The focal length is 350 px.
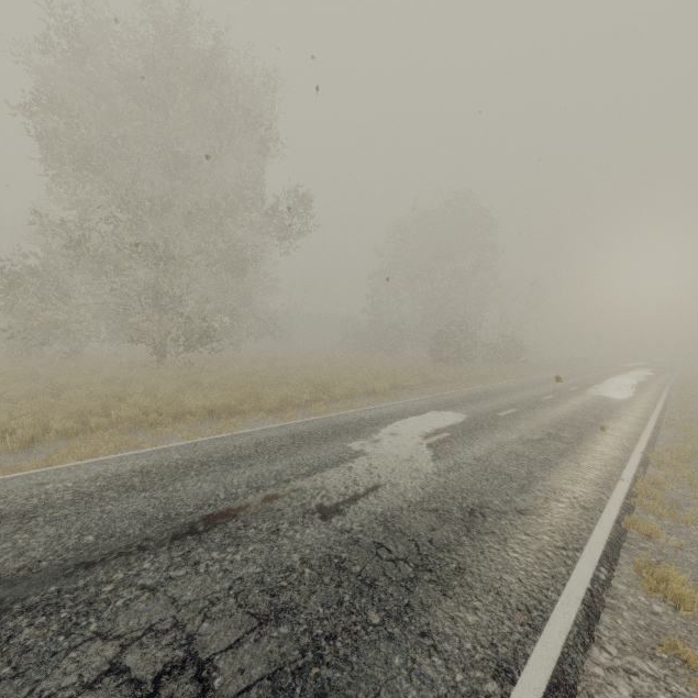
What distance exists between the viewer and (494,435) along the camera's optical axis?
926 centimetres

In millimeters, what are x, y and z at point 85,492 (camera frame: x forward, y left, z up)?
(5213, 3913, -2145)

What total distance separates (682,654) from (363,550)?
10.0 feet

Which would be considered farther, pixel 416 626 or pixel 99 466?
pixel 99 466

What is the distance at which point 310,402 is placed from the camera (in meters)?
13.3

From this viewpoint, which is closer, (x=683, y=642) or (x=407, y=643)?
(x=407, y=643)

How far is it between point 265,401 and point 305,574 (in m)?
8.39

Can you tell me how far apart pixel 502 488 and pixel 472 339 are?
88.6 feet

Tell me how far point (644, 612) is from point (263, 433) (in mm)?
7277

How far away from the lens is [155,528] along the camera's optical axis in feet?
14.3

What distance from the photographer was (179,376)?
1744 cm

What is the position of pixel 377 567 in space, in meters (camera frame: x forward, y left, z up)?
(3.90, -0.32, -2.43)

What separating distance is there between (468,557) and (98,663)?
3667 mm

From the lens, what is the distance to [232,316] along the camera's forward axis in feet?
81.0

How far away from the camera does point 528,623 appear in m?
3.34

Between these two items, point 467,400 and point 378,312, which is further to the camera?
point 378,312

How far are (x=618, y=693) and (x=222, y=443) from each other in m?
7.07

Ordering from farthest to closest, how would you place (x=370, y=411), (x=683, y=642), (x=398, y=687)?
(x=370, y=411)
(x=683, y=642)
(x=398, y=687)

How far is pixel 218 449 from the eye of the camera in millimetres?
7414

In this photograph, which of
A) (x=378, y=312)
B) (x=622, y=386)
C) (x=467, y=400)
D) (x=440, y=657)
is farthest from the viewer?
(x=378, y=312)

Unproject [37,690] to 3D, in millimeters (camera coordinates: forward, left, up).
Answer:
(2417, 2140, -2356)

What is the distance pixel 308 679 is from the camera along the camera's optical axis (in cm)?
264

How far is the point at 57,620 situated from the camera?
297cm
